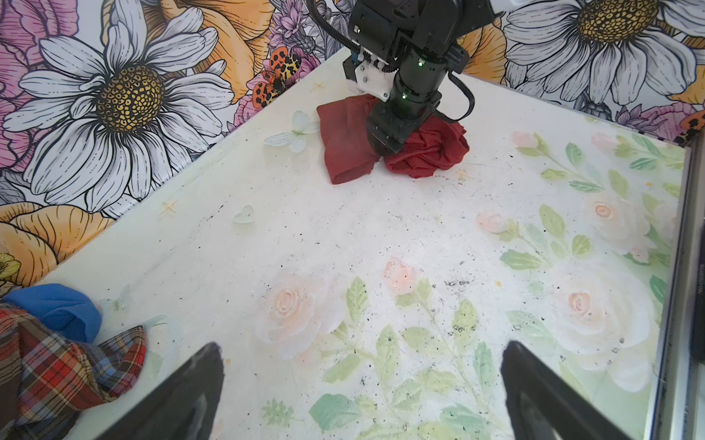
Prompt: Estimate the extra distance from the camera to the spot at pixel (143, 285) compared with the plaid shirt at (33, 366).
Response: 98 millimeters.

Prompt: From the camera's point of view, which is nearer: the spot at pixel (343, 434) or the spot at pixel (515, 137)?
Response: The spot at pixel (343, 434).

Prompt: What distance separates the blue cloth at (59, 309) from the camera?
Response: 379 millimeters.

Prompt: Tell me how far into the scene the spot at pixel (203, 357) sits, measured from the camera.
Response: 89 millimeters.

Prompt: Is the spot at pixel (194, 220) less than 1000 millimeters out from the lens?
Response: Yes.

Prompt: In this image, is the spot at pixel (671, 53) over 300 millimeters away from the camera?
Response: Yes.

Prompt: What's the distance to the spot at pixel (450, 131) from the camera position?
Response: 466 millimeters.

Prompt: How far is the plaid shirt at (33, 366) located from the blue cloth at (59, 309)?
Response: 74 millimeters.

